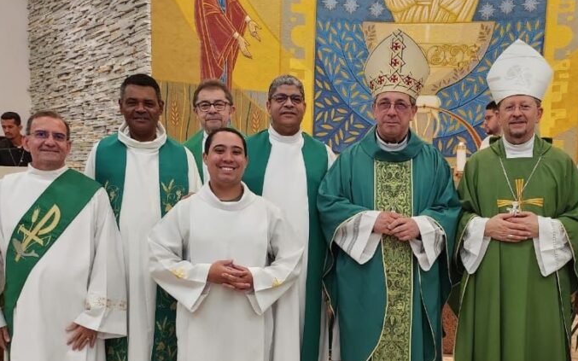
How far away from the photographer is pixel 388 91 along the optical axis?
2.72 m

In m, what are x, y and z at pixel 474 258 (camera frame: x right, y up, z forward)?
(0.94, -0.39, 2.54)

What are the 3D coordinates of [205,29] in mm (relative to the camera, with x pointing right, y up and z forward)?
(-1199, 2184, 7640)

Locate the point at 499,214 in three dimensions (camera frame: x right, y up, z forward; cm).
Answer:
(106, -17, 252)

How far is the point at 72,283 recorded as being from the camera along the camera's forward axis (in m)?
2.61

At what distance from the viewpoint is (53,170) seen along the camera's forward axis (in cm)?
271

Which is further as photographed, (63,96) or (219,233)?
(63,96)

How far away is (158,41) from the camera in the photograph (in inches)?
292

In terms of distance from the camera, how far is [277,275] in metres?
2.50

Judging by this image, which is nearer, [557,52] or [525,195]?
[525,195]

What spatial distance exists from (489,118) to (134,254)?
13.4 feet

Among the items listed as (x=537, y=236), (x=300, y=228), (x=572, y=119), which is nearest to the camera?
(x=537, y=236)

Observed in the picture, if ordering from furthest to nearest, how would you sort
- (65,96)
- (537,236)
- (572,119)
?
(65,96), (572,119), (537,236)

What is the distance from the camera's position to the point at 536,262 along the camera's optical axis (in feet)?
8.07

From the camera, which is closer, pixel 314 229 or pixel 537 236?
pixel 537 236

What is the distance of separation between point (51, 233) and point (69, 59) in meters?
7.26

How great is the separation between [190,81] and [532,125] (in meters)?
5.78

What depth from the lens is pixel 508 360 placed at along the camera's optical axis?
245cm

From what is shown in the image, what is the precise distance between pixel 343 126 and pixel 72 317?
5.93 meters

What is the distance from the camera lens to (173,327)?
9.43 ft

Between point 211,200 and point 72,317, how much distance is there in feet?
2.96

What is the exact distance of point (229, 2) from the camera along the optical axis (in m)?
7.76

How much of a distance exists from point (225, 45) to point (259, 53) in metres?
0.51
